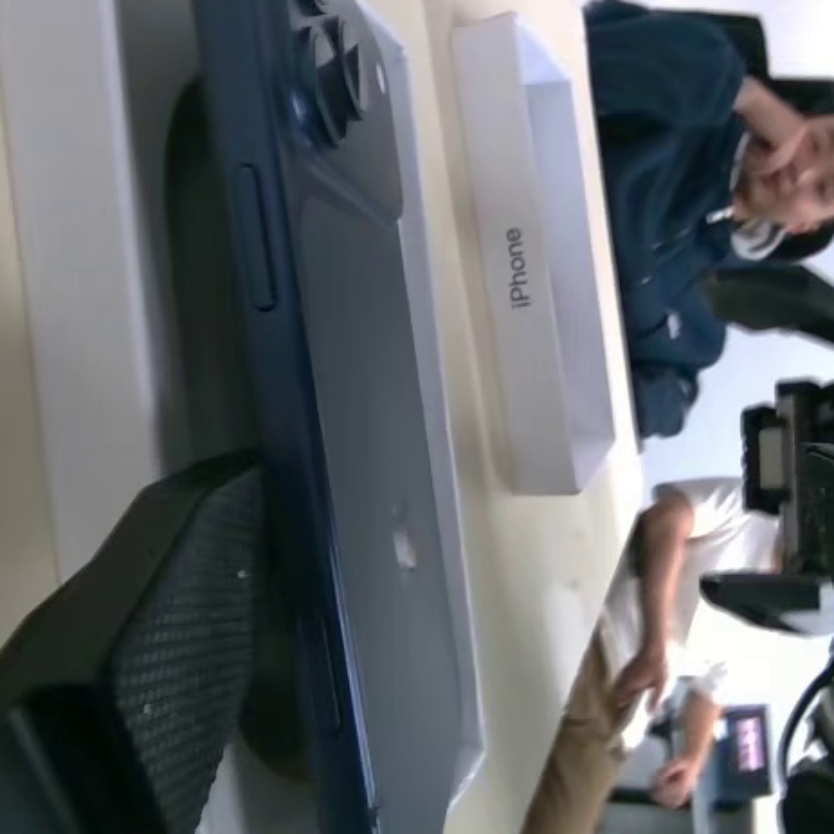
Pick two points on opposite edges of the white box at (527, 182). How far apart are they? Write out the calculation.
Physical size ≈ 20.8 cm
Endpoints: (505, 14), (570, 493)
Apparent size = √((570 − 505)² + (493 − 14)²) = 483 px
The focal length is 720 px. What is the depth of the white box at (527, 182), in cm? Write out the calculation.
Depth = focal length × physical size ÷ apparent size = 720 × 20.8 ÷ 483 = 31.0 cm
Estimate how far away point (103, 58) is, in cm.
9.1
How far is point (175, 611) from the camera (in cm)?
6.4
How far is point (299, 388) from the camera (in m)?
0.086
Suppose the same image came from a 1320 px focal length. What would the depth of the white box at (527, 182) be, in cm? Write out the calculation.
Depth = focal length × physical size ÷ apparent size = 1320 × 20.8 ÷ 483 = 56.8 cm
